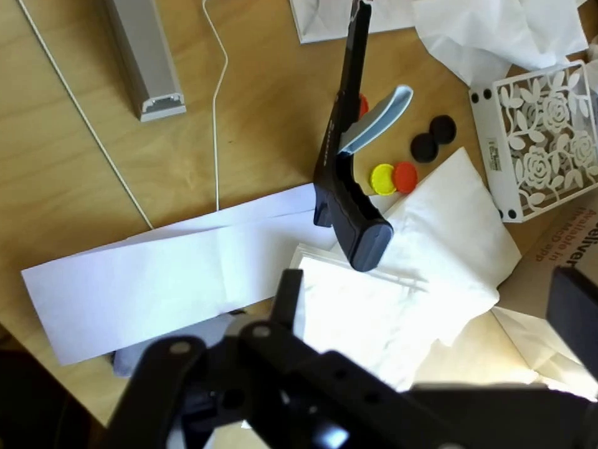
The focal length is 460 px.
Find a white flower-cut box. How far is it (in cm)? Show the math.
Location: (532, 108)
Endpoints: (524, 75), (555, 206)
Span in pixels = √((555 - 524)² + (206 - 75)²) = 135 px
Actual span ≈ 15.2 cm
Depth = focal length × actual span / span in pixels = 460 × 15.2 / 135 = 51.8 cm
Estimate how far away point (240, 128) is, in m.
0.399
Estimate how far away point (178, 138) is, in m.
0.378
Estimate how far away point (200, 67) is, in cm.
38.2
